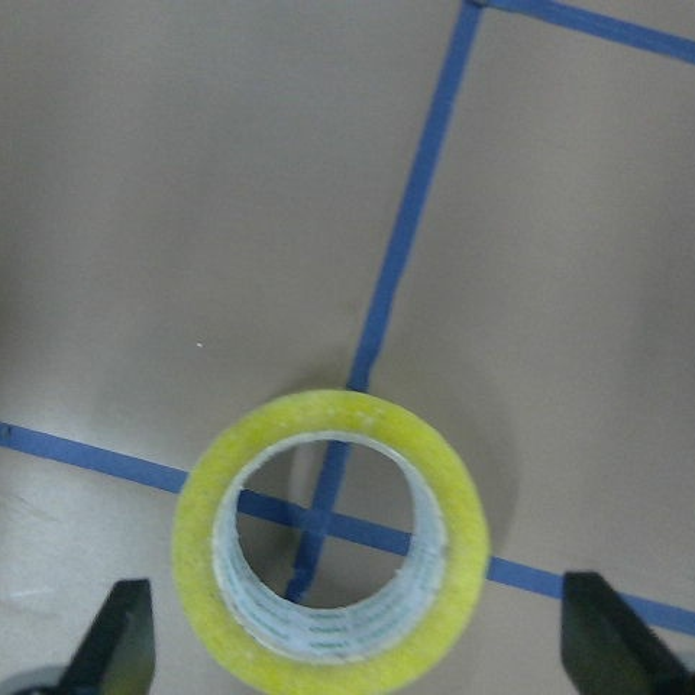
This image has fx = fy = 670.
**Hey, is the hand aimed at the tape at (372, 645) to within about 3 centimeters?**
no

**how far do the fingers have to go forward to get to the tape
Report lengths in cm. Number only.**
7.7

